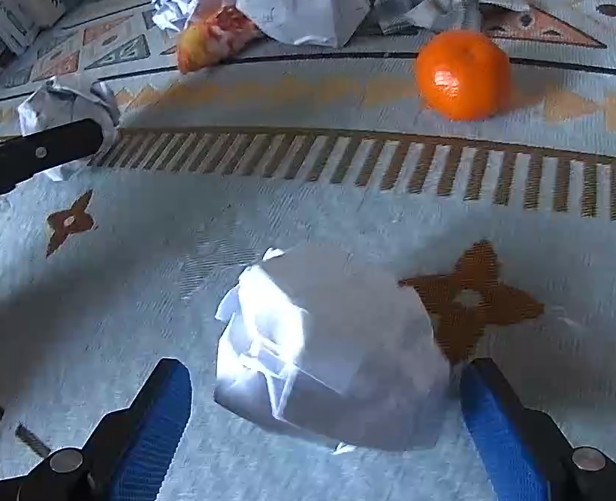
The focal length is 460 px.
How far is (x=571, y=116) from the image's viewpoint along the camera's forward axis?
0.16 m

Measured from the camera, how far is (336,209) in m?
0.17

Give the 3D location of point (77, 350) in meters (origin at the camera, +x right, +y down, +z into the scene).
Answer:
(-0.097, 0.042, 0.174)

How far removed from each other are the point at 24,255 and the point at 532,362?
0.25 meters

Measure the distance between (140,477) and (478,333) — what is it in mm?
99

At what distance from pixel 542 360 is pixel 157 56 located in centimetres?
31.1

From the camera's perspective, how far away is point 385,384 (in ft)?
0.32

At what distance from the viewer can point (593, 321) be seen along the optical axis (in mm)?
118

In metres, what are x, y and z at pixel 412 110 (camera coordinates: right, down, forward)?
(0.045, -0.061, 0.191)

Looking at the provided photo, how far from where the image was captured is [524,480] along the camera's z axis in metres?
0.07

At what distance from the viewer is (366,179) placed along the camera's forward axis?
6.92 inches

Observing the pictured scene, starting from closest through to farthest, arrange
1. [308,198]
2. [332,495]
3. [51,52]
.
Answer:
[332,495] → [308,198] → [51,52]

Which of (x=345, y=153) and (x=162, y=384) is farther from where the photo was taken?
(x=345, y=153)

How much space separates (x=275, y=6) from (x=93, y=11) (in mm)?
388

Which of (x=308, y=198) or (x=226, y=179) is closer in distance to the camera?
(x=308, y=198)

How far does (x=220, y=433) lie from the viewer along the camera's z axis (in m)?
0.14

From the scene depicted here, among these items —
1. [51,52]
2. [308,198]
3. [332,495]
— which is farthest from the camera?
[51,52]

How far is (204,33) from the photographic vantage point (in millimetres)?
254

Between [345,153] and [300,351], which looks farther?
[345,153]

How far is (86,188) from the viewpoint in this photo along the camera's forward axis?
23.7 cm

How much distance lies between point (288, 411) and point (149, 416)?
29mm

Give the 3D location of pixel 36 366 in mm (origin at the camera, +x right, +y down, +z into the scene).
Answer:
(-121, 52, 177)

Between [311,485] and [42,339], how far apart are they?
0.463 feet
